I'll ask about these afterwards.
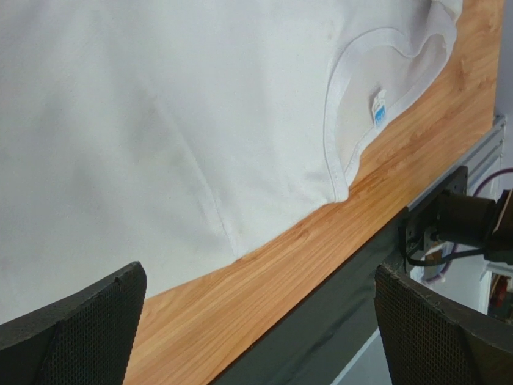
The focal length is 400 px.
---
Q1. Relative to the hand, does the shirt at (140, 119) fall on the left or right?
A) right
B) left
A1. B

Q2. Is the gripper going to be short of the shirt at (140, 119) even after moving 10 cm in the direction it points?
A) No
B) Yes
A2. A

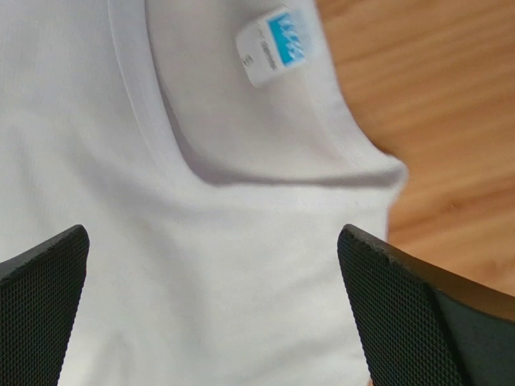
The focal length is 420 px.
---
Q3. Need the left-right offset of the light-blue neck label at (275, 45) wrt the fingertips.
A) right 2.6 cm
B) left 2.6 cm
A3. A

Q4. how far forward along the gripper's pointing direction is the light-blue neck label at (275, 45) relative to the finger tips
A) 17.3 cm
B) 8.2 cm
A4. B

